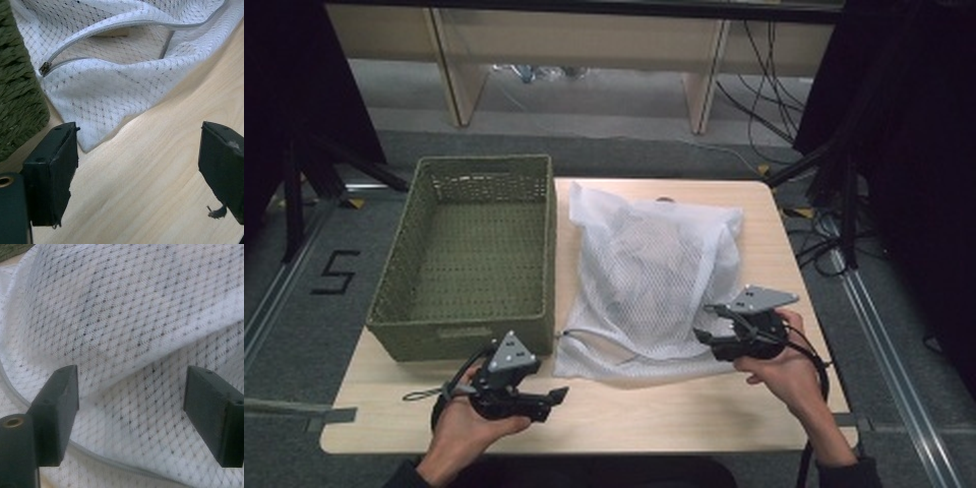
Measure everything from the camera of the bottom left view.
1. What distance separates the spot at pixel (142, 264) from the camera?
About 0.105 meters from the camera.
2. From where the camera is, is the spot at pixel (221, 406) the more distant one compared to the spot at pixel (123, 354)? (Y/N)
N
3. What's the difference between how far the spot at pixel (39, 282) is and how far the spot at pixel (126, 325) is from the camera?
Close to 0.027 meters.
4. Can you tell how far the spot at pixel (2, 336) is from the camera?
Its depth is about 0.176 meters.
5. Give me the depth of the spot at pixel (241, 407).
Roughly 0.071 meters from the viewpoint.
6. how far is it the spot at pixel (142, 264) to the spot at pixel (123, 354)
About 0.047 meters, straight-line.
